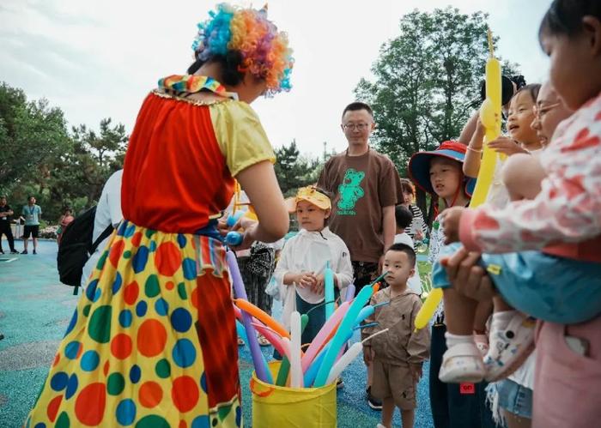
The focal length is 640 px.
Q1. Which lies at a shorter distance from the camera: the balloon bundle in bucket or the black backpack?
A1. The balloon bundle in bucket.

Q2. Identify the one closer to the camera: the green long balloon located at x=343, y=332 or the spot at pixel x=218, y=297.
A2. The spot at pixel x=218, y=297.

Q3. Along the viewing direction, how far away is the spot at pixel x=373, y=351?
A3. Approx. 3.10m.

Q4. What's the z-distance of the spot at pixel x=507, y=241 from the camera?
A4. Approx. 1.44m.

Q5. How far does the camera sit from the spot at pixel x=237, y=165?
A5. Approx. 1.89m.

